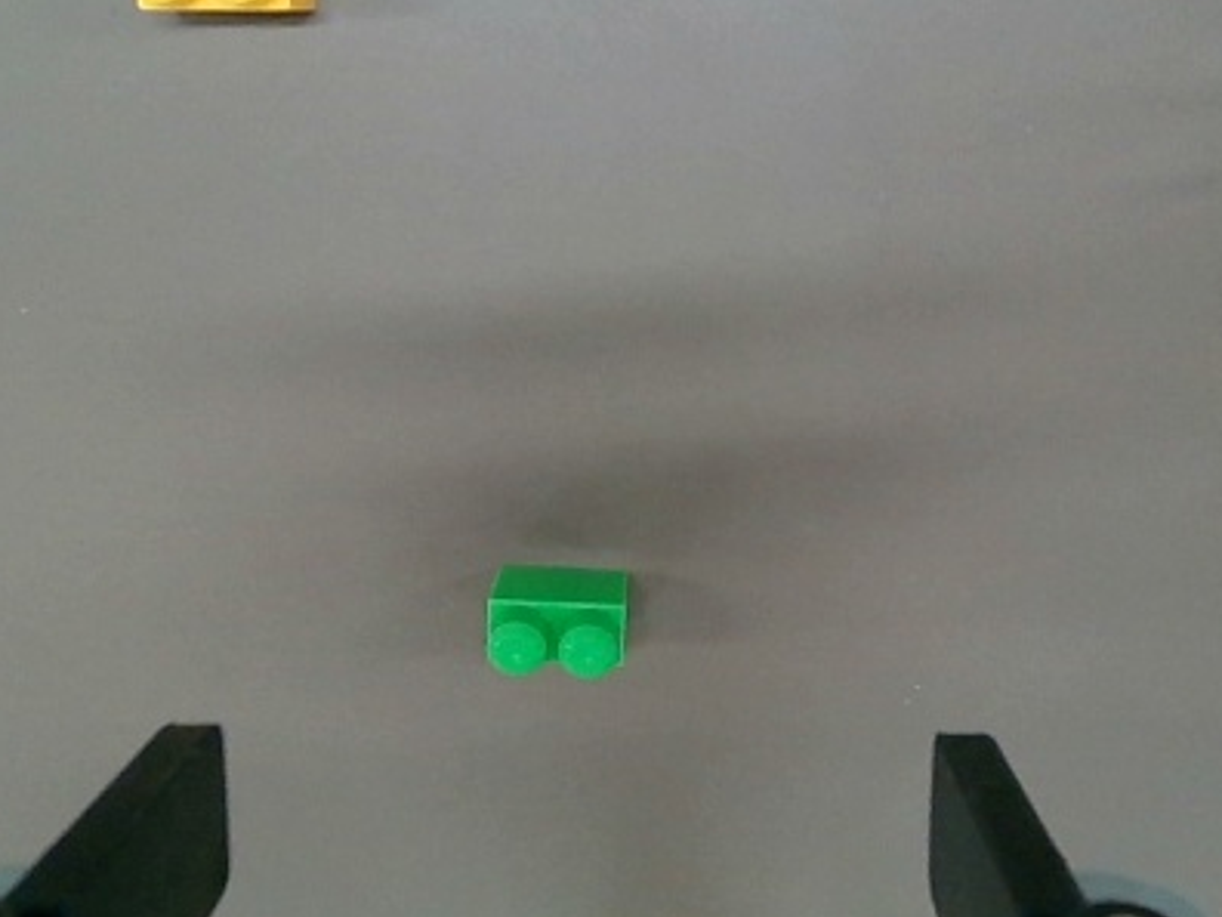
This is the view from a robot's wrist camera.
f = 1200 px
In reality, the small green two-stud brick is 1.7 in wide.
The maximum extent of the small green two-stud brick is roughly 2.4 in.
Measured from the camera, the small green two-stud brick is 21.1 in away.
